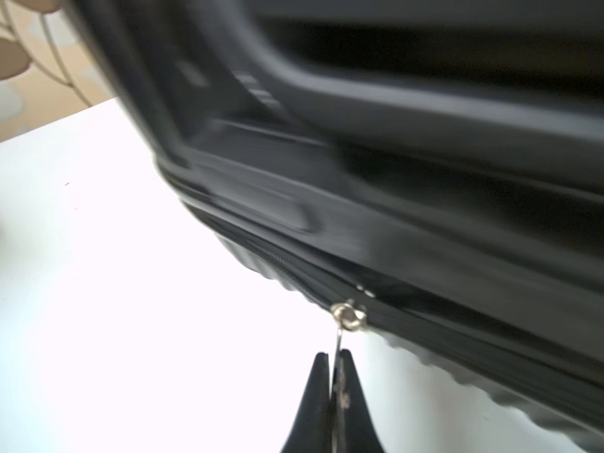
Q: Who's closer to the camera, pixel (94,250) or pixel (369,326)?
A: Pixel (369,326), I think.
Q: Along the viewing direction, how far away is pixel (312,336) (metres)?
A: 0.192 meters, roughly.
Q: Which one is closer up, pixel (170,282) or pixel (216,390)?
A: Pixel (216,390) is nearer.
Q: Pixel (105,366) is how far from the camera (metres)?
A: Pixel (105,366) sits about 0.204 meters away.
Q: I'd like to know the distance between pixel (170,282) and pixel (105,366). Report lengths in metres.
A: Looks like 0.068 meters.
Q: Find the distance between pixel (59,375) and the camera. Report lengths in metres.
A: That's 0.206 meters.
